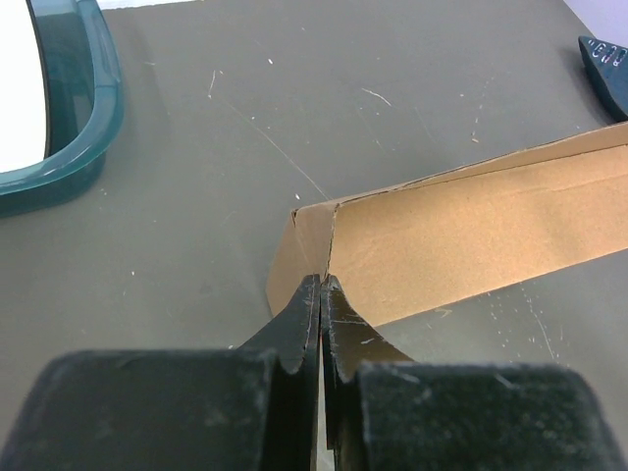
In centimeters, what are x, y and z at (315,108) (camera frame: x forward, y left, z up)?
(44.4, 0.4, 14.8)

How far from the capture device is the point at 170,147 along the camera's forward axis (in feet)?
1.269

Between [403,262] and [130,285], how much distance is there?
25.1cm

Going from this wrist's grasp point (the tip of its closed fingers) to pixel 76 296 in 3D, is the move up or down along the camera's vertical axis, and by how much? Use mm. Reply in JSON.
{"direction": "down", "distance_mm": 31}

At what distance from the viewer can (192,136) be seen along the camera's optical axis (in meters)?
0.397

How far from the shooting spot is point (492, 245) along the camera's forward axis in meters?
0.190

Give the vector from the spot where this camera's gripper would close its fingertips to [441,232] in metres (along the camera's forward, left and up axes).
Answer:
(0.037, -0.059, 0.021)

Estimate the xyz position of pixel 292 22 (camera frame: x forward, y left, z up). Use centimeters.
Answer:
(49.6, 3.4, 27.9)

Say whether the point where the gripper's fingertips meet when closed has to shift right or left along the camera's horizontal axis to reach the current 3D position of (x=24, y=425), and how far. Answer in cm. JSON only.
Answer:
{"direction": "left", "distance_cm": 2.5}

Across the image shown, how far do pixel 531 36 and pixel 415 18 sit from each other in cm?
19.2

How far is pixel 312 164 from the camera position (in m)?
0.412

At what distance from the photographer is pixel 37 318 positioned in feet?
0.990

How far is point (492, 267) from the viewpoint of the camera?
0.610ft

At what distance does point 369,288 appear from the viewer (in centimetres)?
17.0

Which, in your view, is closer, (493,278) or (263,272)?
(493,278)

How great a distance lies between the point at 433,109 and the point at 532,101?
0.159 meters

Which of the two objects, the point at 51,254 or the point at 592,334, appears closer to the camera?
the point at 51,254

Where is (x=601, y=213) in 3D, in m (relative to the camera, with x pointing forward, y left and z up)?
(0.210, -0.156, 0.013)

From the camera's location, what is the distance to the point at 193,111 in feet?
1.343

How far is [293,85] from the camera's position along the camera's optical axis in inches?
17.77

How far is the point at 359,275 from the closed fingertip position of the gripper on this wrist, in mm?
28

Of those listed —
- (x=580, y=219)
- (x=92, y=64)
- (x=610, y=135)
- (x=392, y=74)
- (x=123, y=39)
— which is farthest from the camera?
(x=392, y=74)

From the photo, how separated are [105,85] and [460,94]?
0.413m

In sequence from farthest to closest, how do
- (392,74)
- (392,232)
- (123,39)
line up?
1. (392,74)
2. (123,39)
3. (392,232)

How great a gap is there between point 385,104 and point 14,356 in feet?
1.445

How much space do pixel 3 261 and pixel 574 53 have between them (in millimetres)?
776
